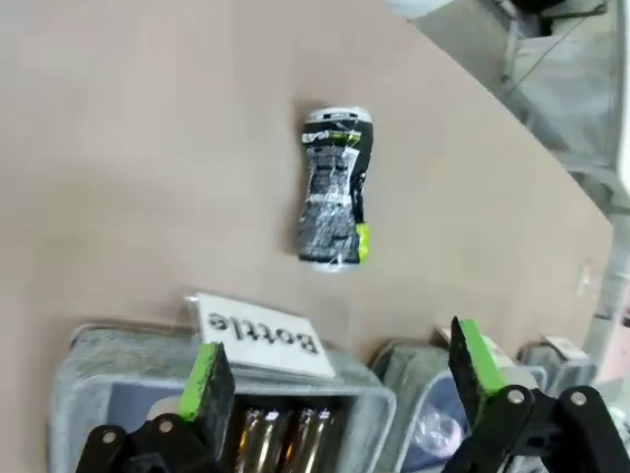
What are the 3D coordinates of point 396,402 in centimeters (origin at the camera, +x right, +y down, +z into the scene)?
(7.6, 15.6, 35.4)

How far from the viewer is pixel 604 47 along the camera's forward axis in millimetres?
1488

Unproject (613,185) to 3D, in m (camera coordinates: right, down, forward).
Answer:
(0.933, -0.158, 1.013)

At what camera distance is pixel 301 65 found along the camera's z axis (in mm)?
328

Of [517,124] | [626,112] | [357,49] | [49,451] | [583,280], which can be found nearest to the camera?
[49,451]

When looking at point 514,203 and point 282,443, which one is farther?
point 514,203

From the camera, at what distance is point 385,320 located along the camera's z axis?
439 mm

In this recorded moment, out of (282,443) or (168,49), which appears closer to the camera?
(168,49)

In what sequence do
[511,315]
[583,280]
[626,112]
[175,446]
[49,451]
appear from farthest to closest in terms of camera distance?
[626,112], [583,280], [511,315], [49,451], [175,446]

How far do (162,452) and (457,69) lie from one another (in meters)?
0.479

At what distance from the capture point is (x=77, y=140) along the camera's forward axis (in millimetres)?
245

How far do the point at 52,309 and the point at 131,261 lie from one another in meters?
0.073

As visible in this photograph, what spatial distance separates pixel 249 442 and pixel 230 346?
11.2cm

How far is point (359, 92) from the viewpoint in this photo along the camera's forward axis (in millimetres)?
367

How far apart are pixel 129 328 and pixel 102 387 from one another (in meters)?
0.055

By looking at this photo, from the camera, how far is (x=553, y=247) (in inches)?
25.66

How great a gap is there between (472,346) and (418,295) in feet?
1.128

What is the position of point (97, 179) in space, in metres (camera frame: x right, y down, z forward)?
(-0.156, -0.041, 0.259)

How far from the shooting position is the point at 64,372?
0.715ft

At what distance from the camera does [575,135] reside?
1847 mm

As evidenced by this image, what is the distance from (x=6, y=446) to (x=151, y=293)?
20.3 centimetres

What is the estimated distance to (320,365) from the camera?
1.035 feet

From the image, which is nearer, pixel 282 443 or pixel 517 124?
pixel 282 443
